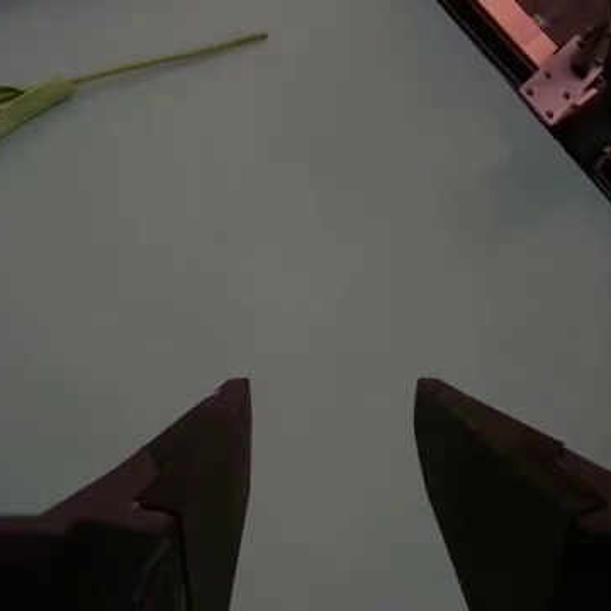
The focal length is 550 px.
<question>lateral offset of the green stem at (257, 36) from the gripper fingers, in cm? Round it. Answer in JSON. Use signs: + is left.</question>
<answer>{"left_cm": 3}</answer>
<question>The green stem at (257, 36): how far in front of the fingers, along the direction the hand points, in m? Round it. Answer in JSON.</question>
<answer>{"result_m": 0.40}</answer>
